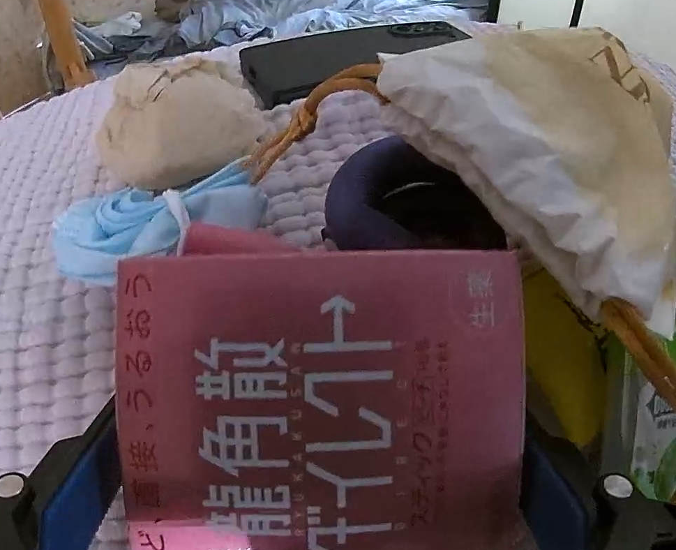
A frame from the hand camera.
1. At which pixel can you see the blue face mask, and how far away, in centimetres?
(147, 226), 11.0 cm
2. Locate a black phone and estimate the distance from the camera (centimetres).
(349, 51), 22.4 cm
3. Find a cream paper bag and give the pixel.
(538, 142)
